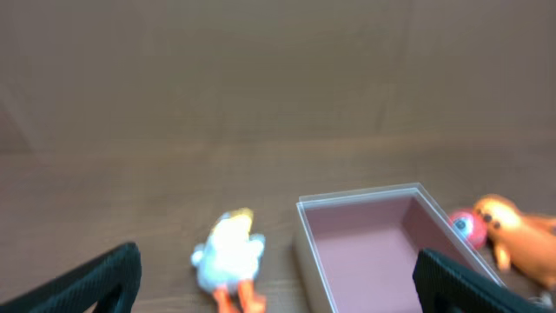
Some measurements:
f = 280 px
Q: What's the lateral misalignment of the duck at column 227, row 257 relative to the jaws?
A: 6.5 cm to the left
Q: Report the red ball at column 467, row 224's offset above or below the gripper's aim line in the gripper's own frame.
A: 20.1 cm down
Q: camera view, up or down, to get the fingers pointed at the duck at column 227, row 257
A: down
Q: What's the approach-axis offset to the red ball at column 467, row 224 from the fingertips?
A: 26.0 cm
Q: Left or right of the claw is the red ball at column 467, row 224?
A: right
